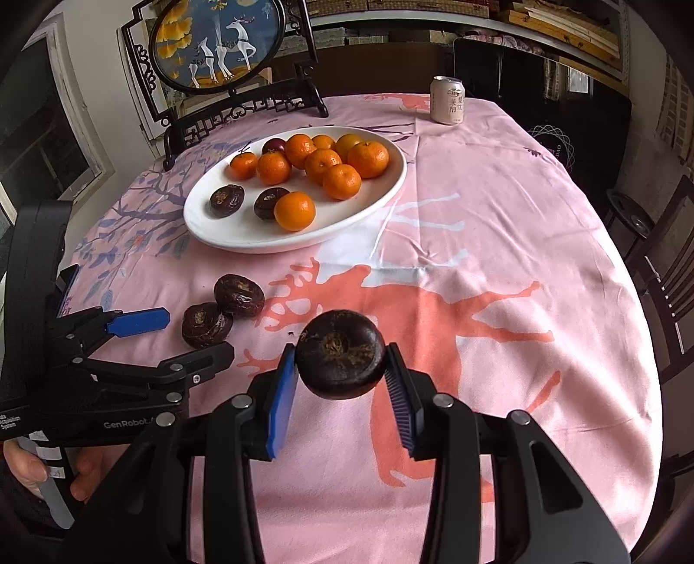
**Depth of the tablecloth at column 499, row 226 from the viewer? In cm, please.**
22.1

**Let me know the depth of the surface at column 137, row 378. In cm, please.**
8.9

**How far is the surface at column 214, row 178 from where the picture was taken? In cm, please.**
31.0

**Find the distance between the tablecloth at column 499, row 226 and the surface at column 266, row 231. In cm, please.**
22.6

**When you look at this photo, can you tell me which of the two, the surface at column 191, row 278 or the surface at column 245, row 108, is positioned farther away from the camera that took it?**
surface at column 245, row 108

**Tell me how far into the scene the surface at column 266, row 231 sits, measured from the camera. In cm, please.**
25.1

